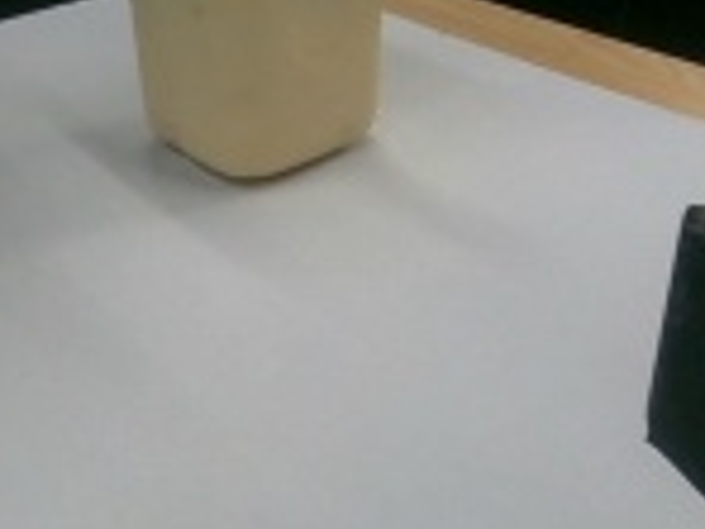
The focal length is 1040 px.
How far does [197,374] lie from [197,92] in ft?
0.448

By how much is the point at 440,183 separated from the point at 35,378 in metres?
0.187

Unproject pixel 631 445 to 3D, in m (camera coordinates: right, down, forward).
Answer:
(0.075, 0.050, 0.297)

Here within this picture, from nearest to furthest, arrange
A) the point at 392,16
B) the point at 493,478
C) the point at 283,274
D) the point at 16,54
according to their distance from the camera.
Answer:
the point at 493,478 → the point at 283,274 → the point at 16,54 → the point at 392,16

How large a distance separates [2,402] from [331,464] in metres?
0.105

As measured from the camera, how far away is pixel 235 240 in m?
0.393

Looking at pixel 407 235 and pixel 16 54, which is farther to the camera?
pixel 16 54

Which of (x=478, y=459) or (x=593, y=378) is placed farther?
(x=593, y=378)

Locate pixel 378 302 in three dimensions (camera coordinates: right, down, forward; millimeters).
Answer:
(8, 13, 358)

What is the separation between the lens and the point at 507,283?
368mm

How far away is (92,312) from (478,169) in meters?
0.175

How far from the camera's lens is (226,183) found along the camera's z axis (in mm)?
430

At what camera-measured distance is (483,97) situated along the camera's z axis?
1.649 ft

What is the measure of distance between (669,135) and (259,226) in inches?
7.30

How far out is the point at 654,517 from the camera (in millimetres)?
273

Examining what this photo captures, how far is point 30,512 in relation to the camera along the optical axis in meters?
0.269

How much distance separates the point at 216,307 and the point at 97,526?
106 mm

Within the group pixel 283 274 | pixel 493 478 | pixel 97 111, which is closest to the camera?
pixel 493 478

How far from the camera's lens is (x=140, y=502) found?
0.898ft

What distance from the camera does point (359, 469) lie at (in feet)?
0.941

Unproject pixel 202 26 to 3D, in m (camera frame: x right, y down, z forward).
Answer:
(-0.057, -0.090, 0.391)

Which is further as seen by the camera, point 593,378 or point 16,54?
point 16,54

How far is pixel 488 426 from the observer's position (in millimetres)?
302
